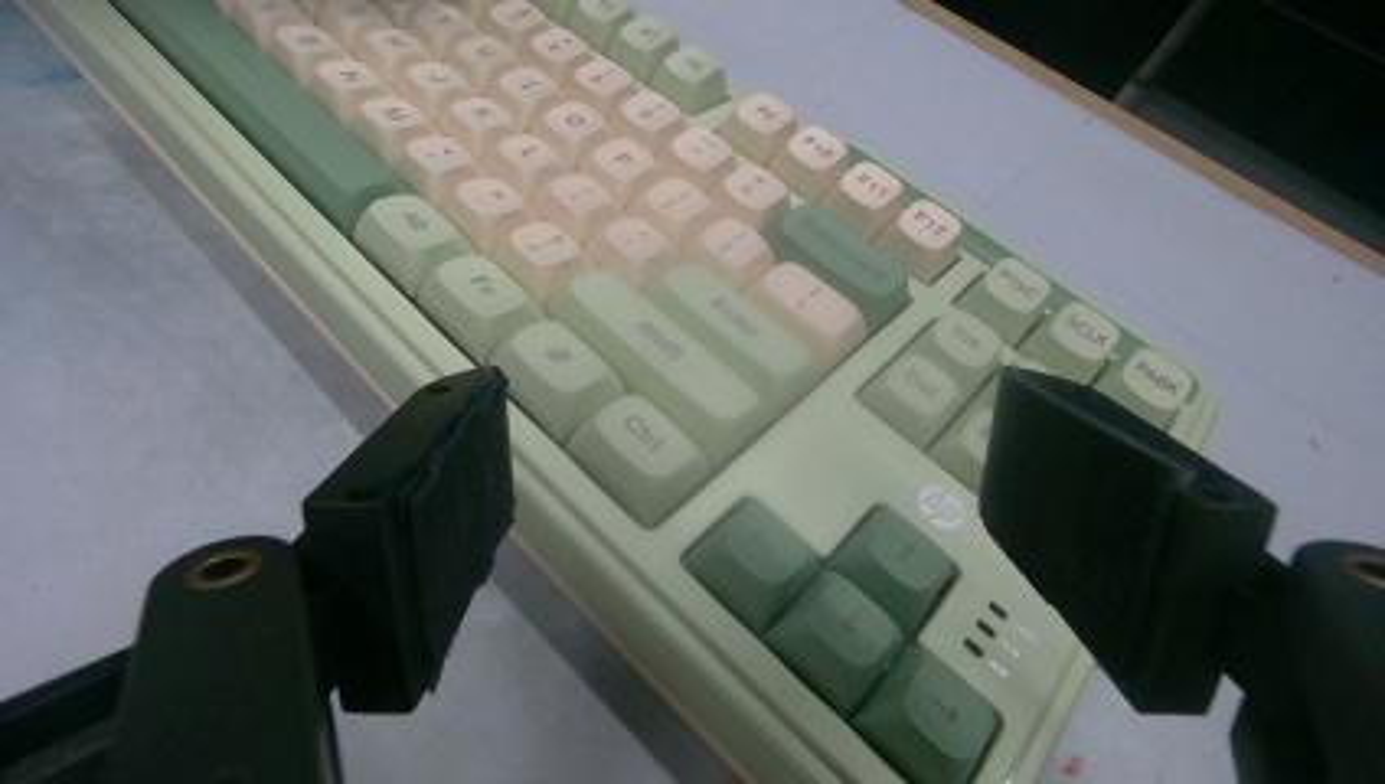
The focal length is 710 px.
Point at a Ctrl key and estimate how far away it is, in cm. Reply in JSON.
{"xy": [641, 445], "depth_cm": 13.0}
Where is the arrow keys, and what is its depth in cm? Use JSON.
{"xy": [850, 615], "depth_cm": 11.7}
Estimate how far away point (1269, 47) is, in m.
1.240
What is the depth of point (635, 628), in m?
0.123
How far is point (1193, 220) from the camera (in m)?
0.317
